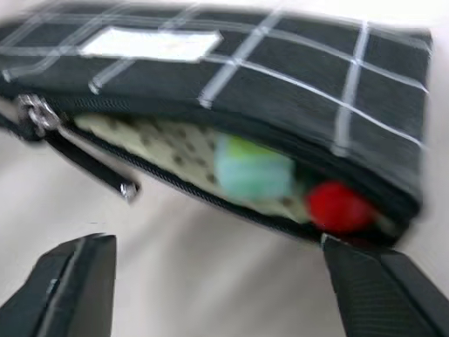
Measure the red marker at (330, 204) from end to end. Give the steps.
True span: about 1.8 cm
Endpoints: (310, 190), (364, 229)
Apparent span = sqrt((364 - 310)^2 + (229 - 190)^2) = 67 px
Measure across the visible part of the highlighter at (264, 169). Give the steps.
True span: about 2.5 cm
Endpoints: (214, 167), (295, 171)
Apparent span = sqrt((295 - 214)^2 + (171 - 167)^2) = 81 px
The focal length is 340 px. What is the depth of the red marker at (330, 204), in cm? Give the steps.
Distance = focal length * true span / apparent span = 340 * 1.8 / 67 = 9.1 cm
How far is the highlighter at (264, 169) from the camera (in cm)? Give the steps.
Distance = focal length * true span / apparent span = 340 * 2.5 / 81 = 10.5 cm
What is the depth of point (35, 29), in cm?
16.8
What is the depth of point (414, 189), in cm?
9.0
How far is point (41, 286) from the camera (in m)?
0.064
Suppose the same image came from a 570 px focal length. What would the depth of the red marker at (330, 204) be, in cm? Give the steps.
Distance = focal length * true span / apparent span = 570 * 1.8 / 67 = 15.3 cm
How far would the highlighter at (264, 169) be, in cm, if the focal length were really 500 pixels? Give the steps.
Distance = focal length * true span / apparent span = 500 * 2.5 / 81 = 15.4 cm
